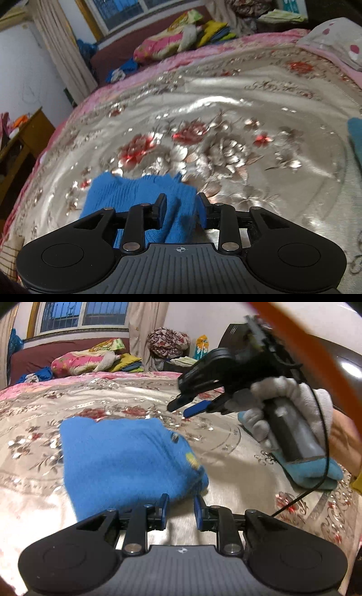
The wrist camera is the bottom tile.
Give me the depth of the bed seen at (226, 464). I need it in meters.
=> The bed seen at (226, 464) sits 0.306 meters from the camera.
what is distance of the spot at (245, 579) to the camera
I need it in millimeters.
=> In camera coordinates, the spot at (245, 579) has a depth of 42 millimeters.
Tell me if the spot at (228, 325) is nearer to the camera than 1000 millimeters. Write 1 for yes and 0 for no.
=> 0
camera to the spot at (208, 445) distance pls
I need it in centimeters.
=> From the viewpoint of this photo, the spot at (208, 445) is 36.5 centimeters away.
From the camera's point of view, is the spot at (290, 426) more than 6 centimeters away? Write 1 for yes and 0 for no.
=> 1
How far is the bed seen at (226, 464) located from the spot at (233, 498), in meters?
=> A string stretched from the bed seen at (226, 464) to the spot at (233, 498) would measure 0.082 meters.
